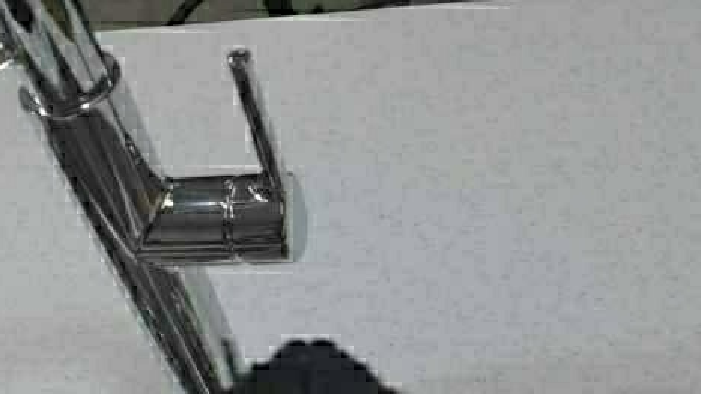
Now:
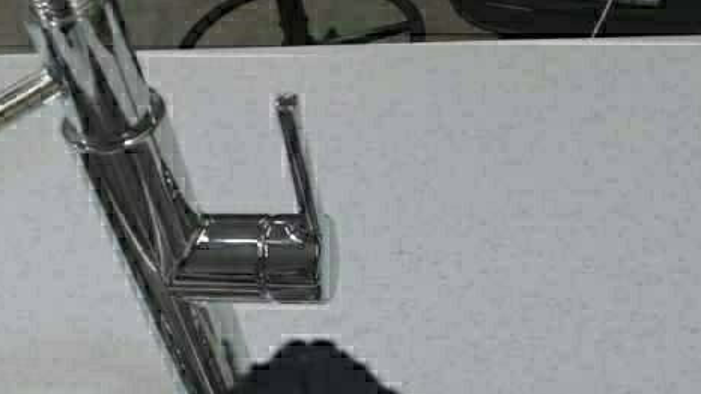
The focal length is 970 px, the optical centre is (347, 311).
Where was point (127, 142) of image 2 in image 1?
[83, 106]
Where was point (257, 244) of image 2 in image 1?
[223, 205]
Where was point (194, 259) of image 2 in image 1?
[160, 223]
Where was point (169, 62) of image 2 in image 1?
[147, 37]
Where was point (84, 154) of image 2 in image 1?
[41, 120]
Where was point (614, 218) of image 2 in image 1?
[593, 172]
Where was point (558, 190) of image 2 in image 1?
[537, 146]
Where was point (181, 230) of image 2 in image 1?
[146, 195]
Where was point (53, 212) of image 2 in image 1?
[35, 195]
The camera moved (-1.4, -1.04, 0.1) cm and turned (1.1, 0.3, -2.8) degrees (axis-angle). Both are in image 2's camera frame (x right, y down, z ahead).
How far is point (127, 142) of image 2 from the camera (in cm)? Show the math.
In image 1: (83, 106)
Lens distortion: small
Without the rotation = (83, 106) rotated by (-1.1, -0.3, 2.8) degrees = (88, 112)
Shift in x = 88 - 127 = -39 px
Pixels from centre = 88 - 347 = -259 px
Depth = (focal length × move right - pixels from centre × move ahead) / shift = (970 × (-1.4) - (-259) × 0.1) / (-39) = (-1358 - (-25.9)) / (-39) = -1332.1 / (-39) = 34.2 cm
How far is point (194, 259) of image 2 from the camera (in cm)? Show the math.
In image 1: (160, 223)
Lens distortion: small
Without the rotation = (160, 223) rotated by (-1.1, -0.3, 2.8) degrees = (159, 233)
Shift in x = 159 - 194 = -35 px
Pixels from centre = 159 - 347 = -188 px
Depth = (focal length × move right - pixels from centre × move ahead) / shift = (970 × (-1.4) - (-188) × 0.1) / (-35) = (-1358 - (-18.8)) / (-35) = -1339.2 / (-35) = 38.3 cm
